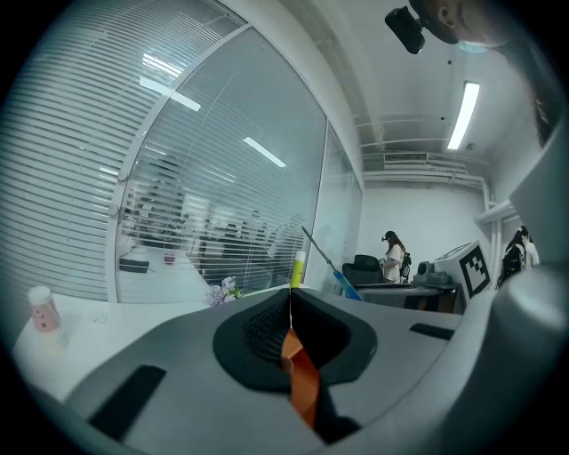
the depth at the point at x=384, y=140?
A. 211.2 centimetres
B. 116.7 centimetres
A
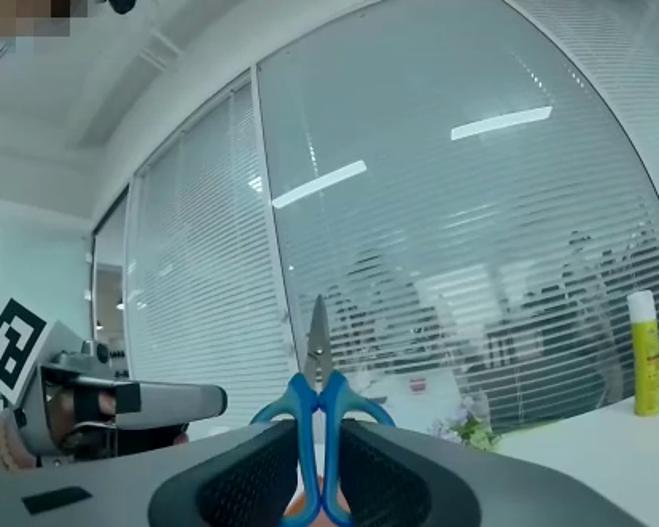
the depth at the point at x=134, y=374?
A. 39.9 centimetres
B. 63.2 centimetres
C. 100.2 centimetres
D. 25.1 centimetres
C
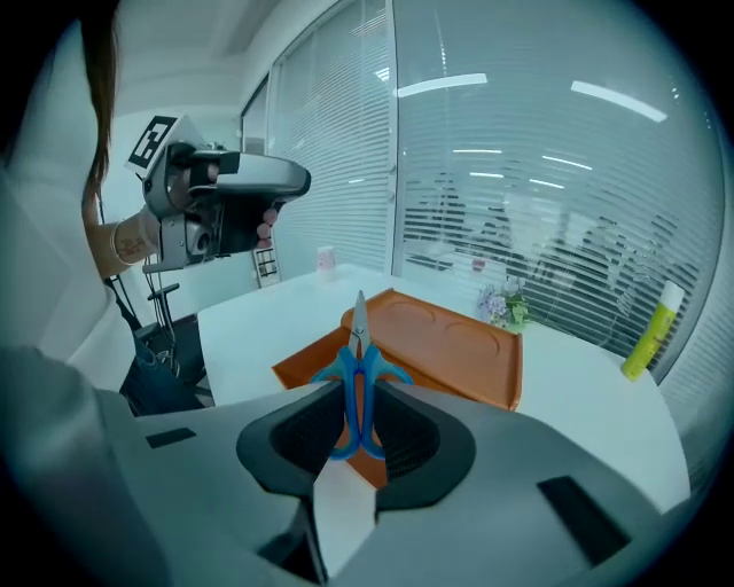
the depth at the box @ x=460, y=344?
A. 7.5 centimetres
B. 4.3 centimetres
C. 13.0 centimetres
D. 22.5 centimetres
D
